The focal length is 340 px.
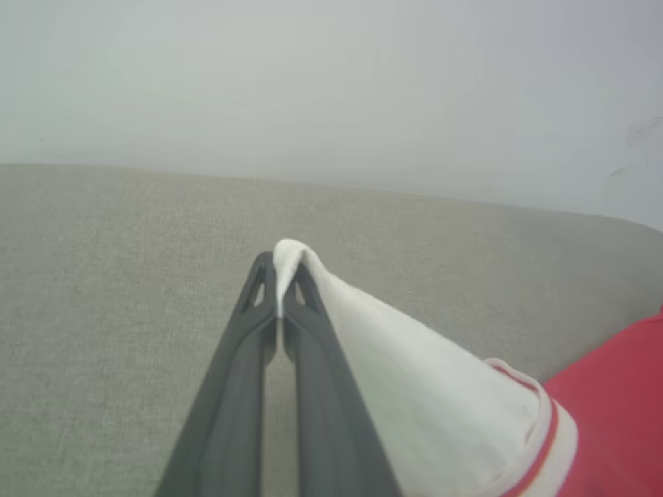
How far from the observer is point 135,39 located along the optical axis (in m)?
0.44

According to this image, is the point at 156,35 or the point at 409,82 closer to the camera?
the point at 156,35

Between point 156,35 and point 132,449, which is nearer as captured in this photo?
point 132,449

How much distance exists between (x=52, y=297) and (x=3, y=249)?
78 mm

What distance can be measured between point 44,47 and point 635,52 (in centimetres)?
94.6

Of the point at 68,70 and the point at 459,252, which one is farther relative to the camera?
the point at 68,70

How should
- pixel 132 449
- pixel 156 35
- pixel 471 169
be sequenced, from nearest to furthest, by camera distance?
pixel 132 449, pixel 156 35, pixel 471 169

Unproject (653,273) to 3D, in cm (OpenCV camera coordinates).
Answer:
(39.9, 3.0, 45.1)

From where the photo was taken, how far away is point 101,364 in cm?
19.5

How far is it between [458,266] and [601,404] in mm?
153

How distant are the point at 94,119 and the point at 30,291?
40.9cm

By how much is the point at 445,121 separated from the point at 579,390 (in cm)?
47.8

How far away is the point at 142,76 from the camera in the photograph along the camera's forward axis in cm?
47.2

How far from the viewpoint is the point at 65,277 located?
0.766ft

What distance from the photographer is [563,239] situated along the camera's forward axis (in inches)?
18.25

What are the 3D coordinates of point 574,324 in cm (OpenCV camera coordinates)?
(22.0, 6.8, 33.0)

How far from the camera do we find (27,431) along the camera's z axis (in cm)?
15.9

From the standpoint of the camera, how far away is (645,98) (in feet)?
2.15

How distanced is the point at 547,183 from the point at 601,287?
43.0cm

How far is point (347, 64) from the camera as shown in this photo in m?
0.52

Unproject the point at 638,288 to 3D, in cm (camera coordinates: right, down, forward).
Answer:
(34.5, 4.5, 41.0)

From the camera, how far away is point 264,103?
530mm

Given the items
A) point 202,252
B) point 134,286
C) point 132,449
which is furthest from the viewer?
point 202,252
